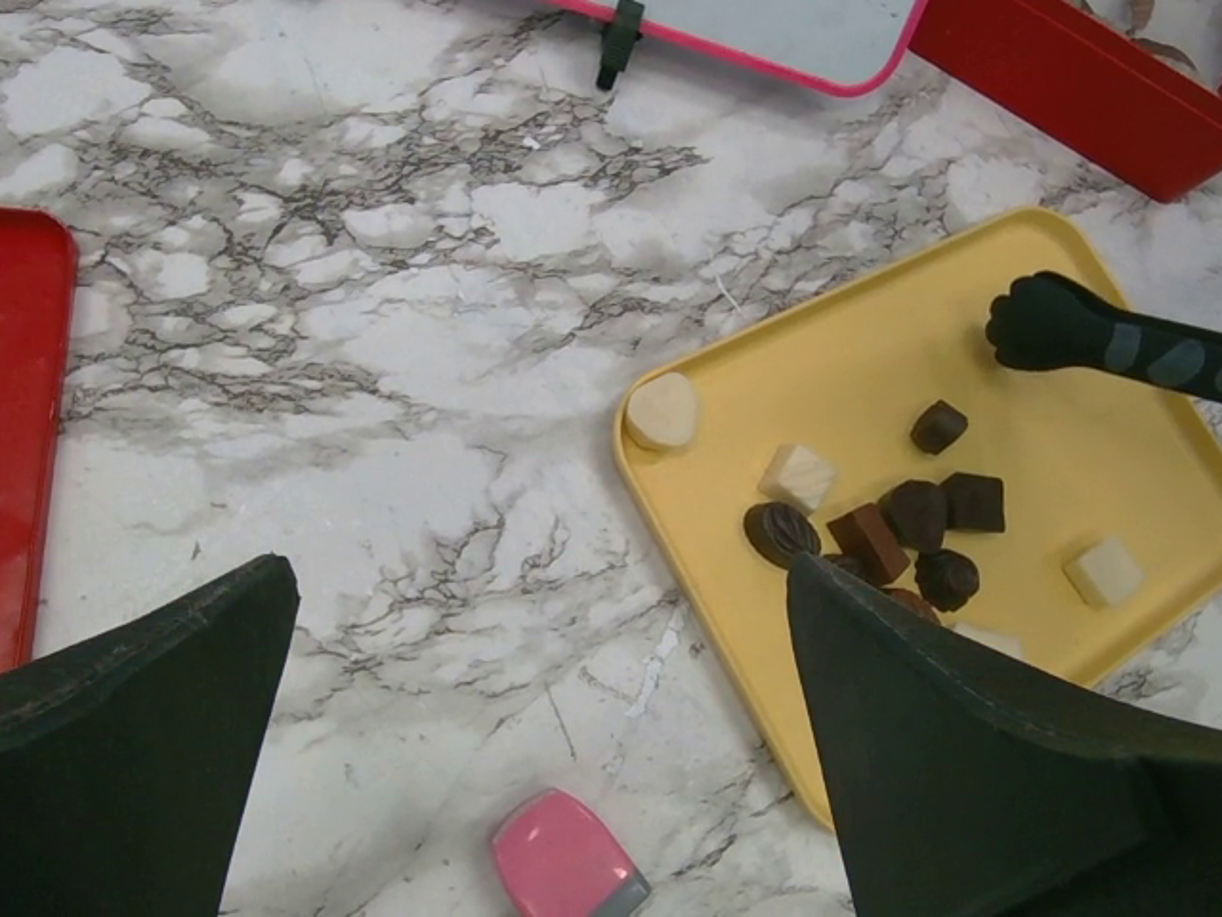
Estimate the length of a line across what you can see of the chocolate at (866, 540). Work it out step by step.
Actual size: about 3.5 cm
Edges: (850, 513), (890, 582)
Size in the image = sqrt((890 - 850)^2 + (582 - 513)^2) = 80 px
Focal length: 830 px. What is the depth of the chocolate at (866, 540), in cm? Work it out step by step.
Distance = focal length * actual size / size in the image = 830 * 3.5 / 80 = 36.3 cm
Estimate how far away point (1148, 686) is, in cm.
40.2
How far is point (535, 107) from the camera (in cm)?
40.6
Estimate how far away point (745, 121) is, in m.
0.434
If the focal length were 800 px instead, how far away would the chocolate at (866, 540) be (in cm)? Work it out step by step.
Distance = focal length * actual size / size in the image = 800 * 3.5 / 80 = 35.0 cm
